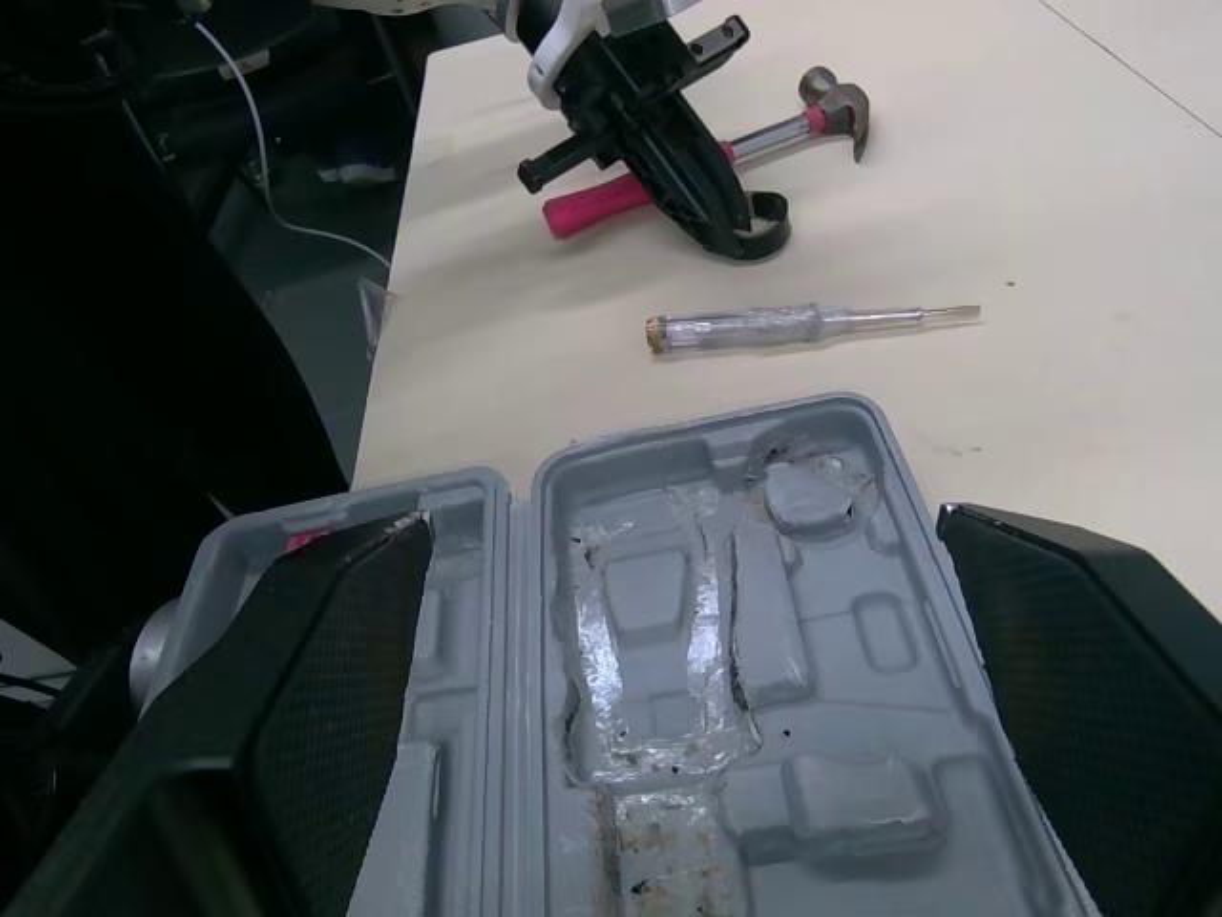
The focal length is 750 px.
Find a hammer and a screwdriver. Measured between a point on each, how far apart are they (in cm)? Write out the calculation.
Hammer: at (837, 113), depth ~ 37.9 cm
Screwdriver: at (812, 323), depth ~ 29.5 cm
Gap in the image plane ~ 12.8 cm
Depth gap = 37.9 - 29.5 = 8.4 cm
Total distance = sqrt(gap in the image plane**2 + depth gap**2) = sqrt(12.8**2 + 8.4**2) = 15.3 cm
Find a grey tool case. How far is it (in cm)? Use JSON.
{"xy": [697, 688], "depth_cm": 21.0}
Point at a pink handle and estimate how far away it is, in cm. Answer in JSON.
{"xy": [575, 211], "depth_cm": 38.0}
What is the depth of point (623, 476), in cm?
26.3
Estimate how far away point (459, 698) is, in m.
0.218
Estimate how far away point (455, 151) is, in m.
0.489
